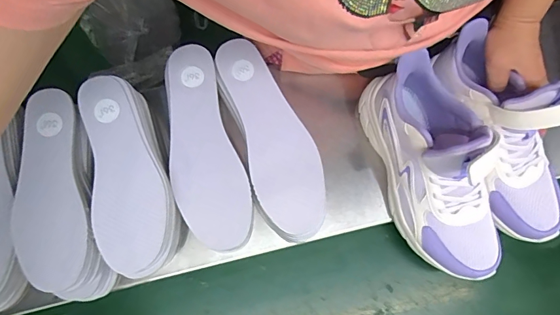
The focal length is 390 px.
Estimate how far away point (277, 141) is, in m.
0.45
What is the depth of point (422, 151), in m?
0.37
